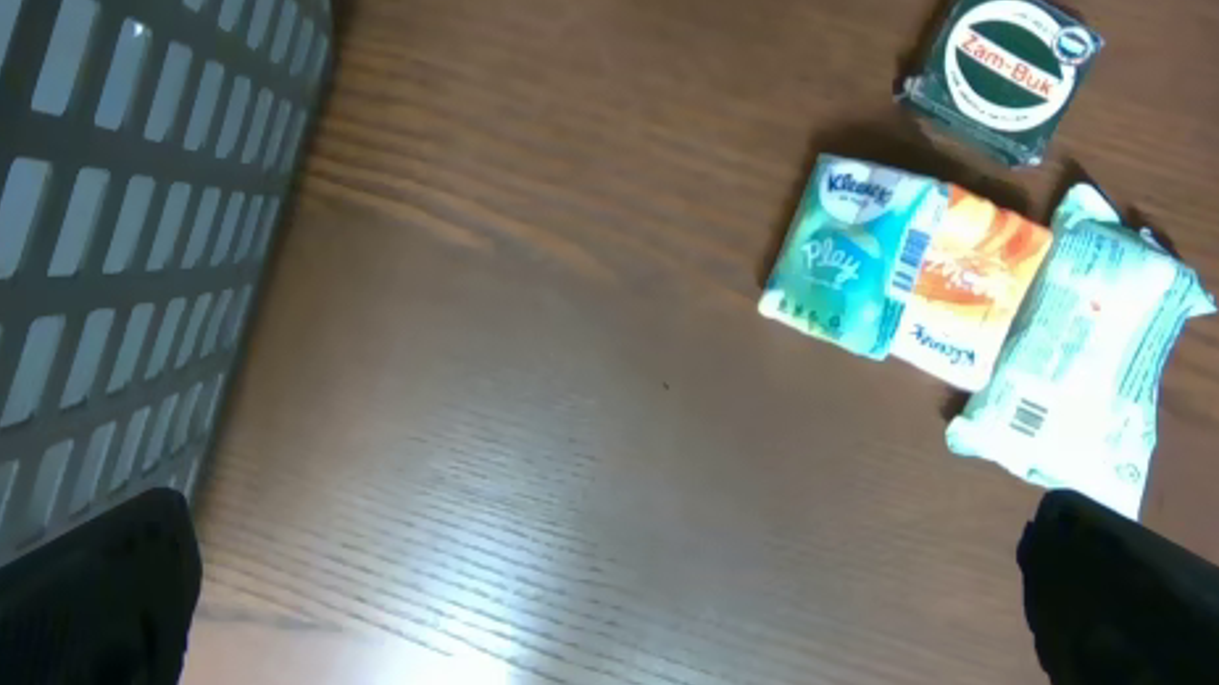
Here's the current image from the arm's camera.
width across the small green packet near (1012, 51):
0.06 meters.
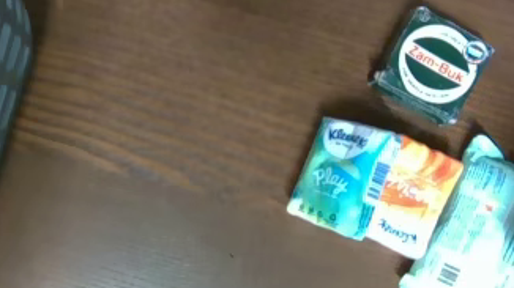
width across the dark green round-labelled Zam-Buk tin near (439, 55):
0.06 meters.
